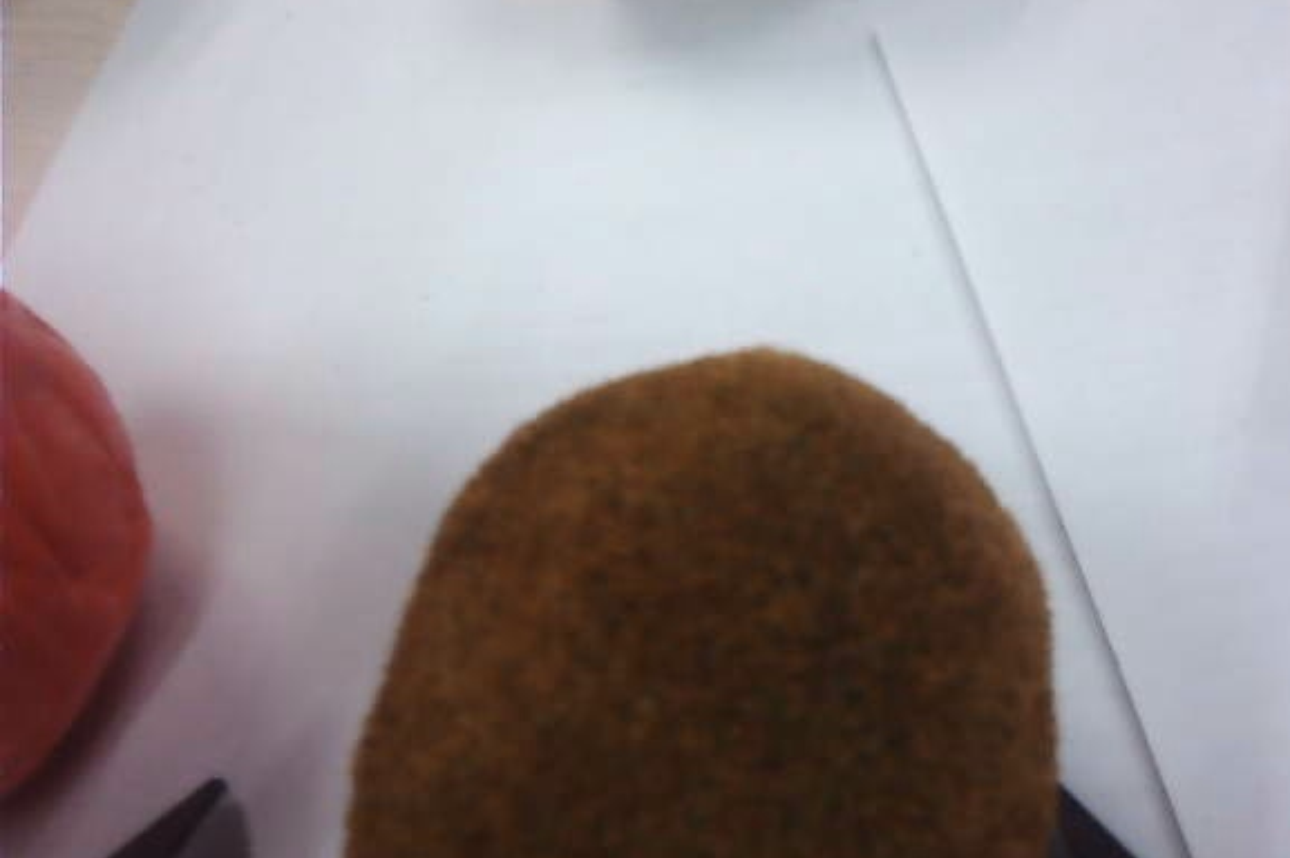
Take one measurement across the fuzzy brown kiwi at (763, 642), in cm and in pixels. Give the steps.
Physical size ≈ 5.3 cm
Edge pixels: (394, 642), (1049, 642)
Size in pixels = 1049 − 394 = 655 px
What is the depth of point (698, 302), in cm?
14.9
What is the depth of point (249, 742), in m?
0.127
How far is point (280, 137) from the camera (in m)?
0.187
